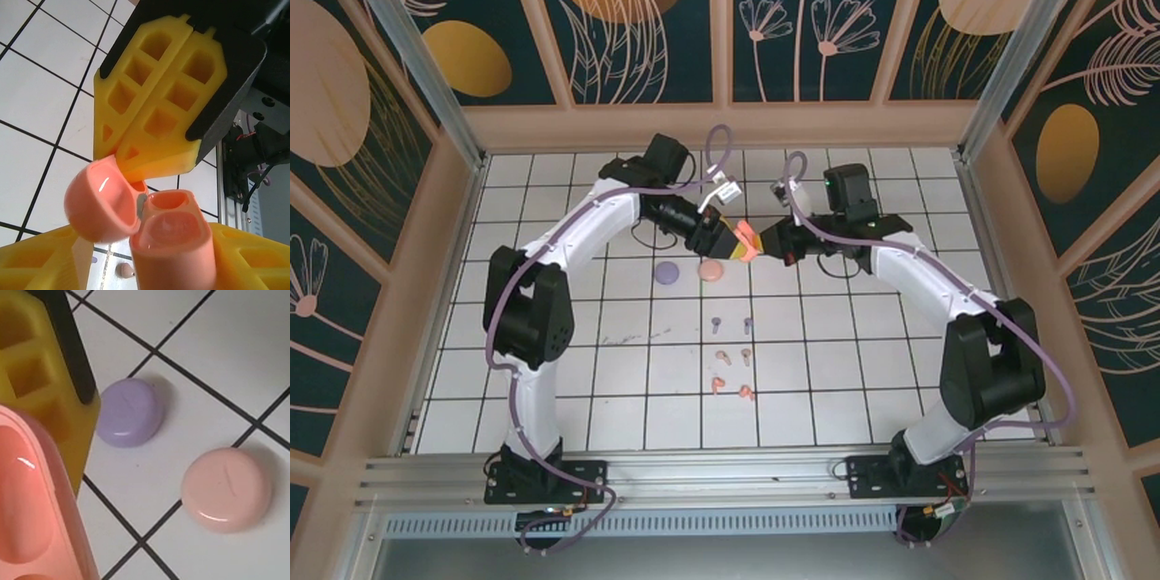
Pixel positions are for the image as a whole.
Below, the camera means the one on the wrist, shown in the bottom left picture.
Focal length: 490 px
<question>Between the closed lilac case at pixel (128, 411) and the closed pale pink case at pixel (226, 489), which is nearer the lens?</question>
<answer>That would be the closed pale pink case.</answer>
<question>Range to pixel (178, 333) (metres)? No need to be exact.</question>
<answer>Depth: 0.36 metres.</answer>
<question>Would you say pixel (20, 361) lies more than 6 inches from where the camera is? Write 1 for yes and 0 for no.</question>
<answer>0</answer>
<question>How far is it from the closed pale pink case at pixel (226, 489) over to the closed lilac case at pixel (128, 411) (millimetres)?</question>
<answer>About 88 millimetres apart.</answer>
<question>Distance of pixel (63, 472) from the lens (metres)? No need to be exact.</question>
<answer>Its depth is about 0.08 metres.</answer>
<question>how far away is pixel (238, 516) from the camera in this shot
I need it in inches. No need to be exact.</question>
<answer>About 11 inches from the camera.</answer>
